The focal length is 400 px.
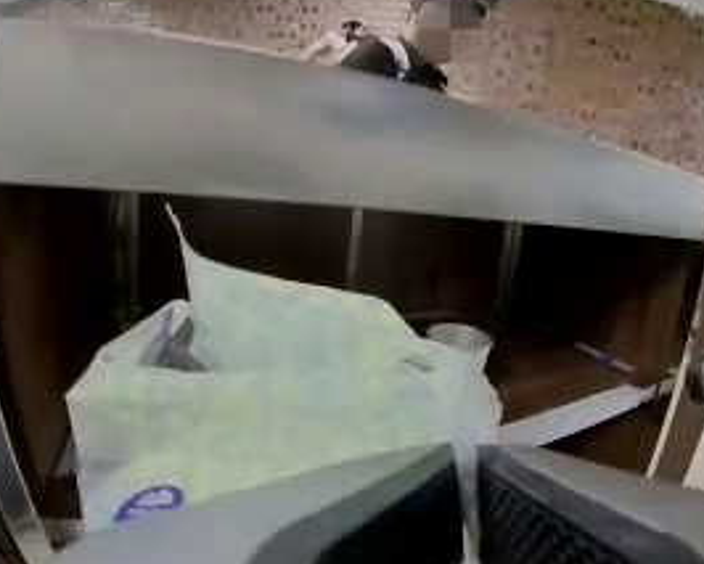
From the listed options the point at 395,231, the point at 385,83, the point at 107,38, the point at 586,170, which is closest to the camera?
the point at 107,38

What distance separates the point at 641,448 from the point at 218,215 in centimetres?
75.2

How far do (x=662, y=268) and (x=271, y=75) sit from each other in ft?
1.906

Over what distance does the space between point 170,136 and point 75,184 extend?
0.053 m

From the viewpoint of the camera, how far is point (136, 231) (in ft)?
1.918

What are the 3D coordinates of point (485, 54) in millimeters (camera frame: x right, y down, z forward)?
(759, -1381, 2082)

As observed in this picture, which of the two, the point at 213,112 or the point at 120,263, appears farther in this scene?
the point at 120,263

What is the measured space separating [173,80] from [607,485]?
0.233 meters

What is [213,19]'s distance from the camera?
2376mm

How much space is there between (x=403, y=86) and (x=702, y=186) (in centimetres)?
43.3

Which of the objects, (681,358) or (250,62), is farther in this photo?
(681,358)

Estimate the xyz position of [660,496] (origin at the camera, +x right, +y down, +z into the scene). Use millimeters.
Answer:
(62, 48, 63)

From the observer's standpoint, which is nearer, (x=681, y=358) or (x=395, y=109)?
(x=395, y=109)

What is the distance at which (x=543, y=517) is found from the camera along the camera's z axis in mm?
76

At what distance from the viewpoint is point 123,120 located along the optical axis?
181mm

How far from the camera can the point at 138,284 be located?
60.5 centimetres

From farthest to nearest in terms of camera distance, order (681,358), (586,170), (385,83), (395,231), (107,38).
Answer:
(395,231), (681,358), (586,170), (385,83), (107,38)

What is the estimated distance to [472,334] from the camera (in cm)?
44.4

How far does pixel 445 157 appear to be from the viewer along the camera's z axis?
0.239m

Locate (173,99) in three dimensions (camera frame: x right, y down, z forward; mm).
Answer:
(-91, -88, 185)

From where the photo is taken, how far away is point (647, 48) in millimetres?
1769

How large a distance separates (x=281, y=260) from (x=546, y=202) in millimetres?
462

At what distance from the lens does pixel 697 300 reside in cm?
42.4
